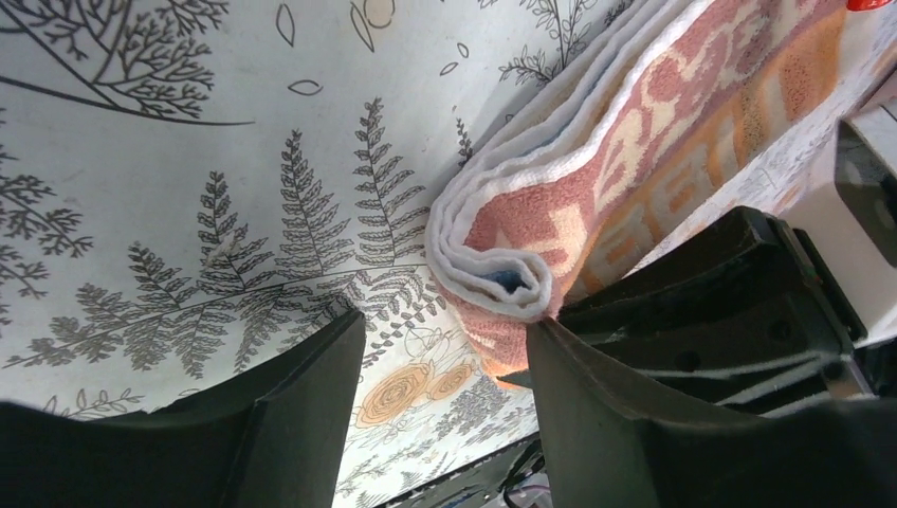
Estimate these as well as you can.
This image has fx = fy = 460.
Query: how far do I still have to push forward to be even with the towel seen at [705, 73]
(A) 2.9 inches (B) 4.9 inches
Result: (A) 2.9 inches
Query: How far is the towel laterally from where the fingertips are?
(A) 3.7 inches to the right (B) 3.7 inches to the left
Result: (A) 3.7 inches to the right
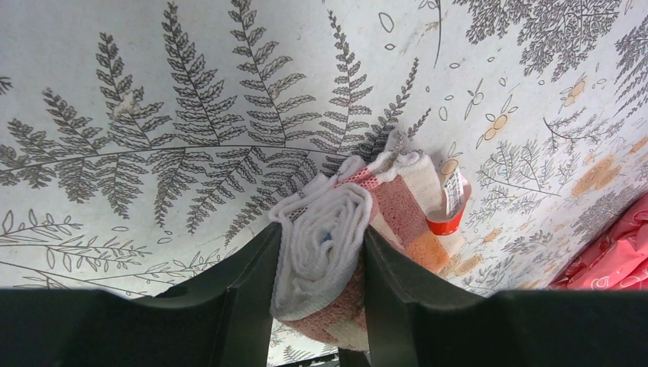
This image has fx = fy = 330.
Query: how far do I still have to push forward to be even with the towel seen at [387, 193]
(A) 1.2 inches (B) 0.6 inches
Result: (B) 0.6 inches
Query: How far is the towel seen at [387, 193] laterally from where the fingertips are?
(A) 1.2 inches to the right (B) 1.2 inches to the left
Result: (A) 1.2 inches to the right
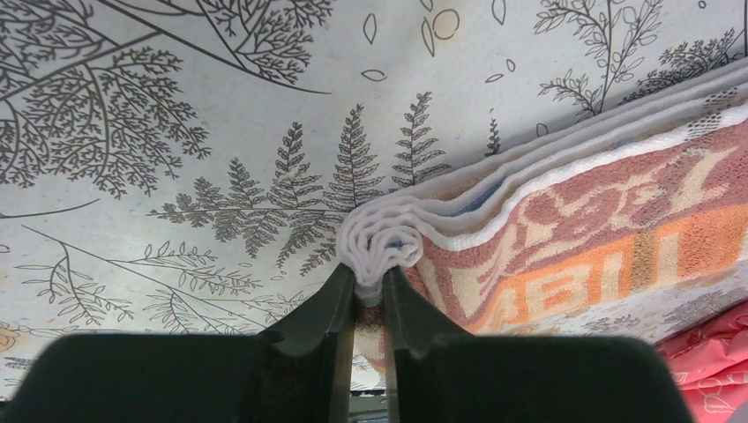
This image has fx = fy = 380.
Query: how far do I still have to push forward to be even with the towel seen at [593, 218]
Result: 0.7 inches
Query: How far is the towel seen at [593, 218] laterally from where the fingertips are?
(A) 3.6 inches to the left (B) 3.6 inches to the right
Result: (B) 3.6 inches to the right
